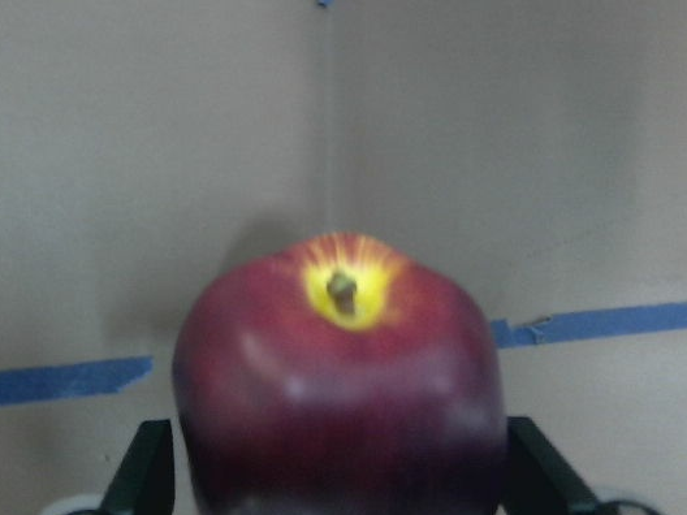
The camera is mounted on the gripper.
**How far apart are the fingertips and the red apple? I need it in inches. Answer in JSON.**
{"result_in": 1.6}

